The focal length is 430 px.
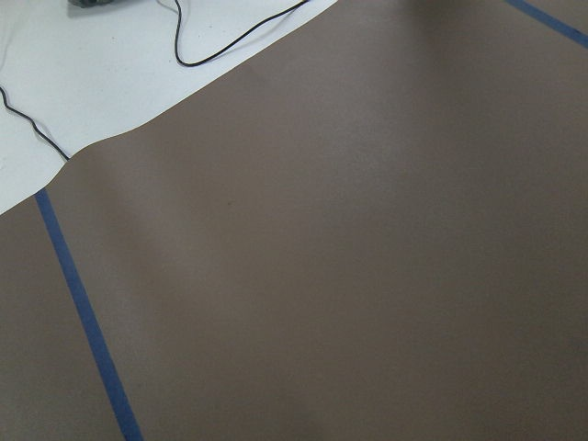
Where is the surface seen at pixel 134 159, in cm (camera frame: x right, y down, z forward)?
(-12.9, -5.1, 34.4)

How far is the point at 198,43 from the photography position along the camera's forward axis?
0.563m

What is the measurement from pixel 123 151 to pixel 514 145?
293 millimetres

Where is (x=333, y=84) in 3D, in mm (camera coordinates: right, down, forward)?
(31, -110, 339)

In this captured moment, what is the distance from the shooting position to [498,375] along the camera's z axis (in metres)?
0.220

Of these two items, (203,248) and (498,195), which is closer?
(498,195)

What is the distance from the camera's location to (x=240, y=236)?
29.1cm

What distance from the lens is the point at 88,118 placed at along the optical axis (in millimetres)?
537

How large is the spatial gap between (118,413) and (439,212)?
0.752 ft

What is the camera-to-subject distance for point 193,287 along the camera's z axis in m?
0.280

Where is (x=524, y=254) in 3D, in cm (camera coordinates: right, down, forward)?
(13.2, 1.8, 24.6)

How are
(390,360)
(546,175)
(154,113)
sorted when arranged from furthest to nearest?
(154,113), (546,175), (390,360)

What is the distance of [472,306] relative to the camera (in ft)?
0.784

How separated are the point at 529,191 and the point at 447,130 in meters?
0.068

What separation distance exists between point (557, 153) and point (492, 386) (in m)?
0.154

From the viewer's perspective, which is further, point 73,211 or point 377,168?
point 73,211

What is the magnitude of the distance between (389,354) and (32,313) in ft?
0.790

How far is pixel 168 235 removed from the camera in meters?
0.303

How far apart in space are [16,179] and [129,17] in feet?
0.936

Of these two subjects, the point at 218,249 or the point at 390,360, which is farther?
the point at 218,249

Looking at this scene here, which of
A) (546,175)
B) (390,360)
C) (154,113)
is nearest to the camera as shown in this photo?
(390,360)

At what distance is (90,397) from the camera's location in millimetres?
259

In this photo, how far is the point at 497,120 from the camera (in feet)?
0.961
